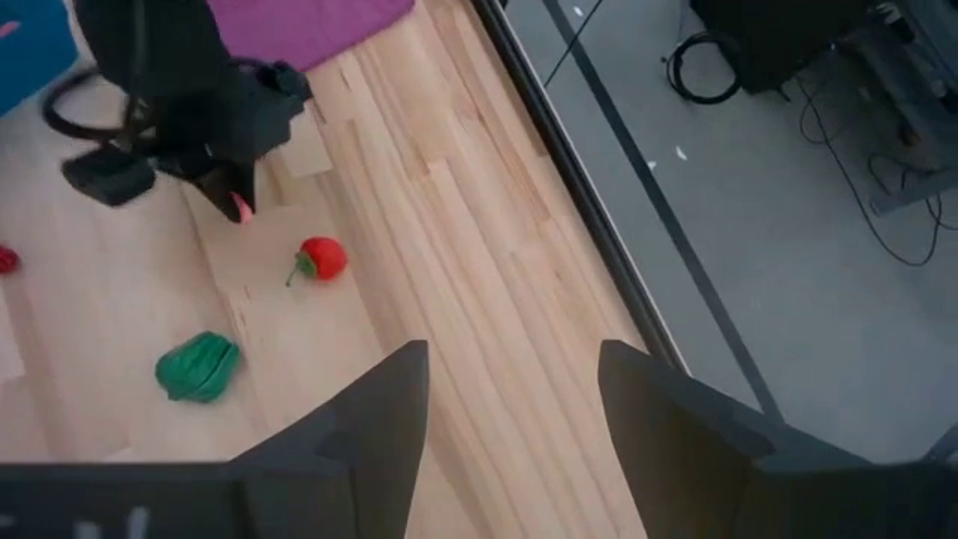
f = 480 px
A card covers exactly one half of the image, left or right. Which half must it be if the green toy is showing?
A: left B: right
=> B: right
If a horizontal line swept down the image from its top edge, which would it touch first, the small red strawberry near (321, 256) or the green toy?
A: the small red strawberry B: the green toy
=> A: the small red strawberry
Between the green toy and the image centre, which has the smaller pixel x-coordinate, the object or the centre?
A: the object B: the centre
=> A: the object
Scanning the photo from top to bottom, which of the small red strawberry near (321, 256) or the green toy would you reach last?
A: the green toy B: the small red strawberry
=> A: the green toy
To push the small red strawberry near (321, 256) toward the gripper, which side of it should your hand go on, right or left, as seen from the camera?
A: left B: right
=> A: left
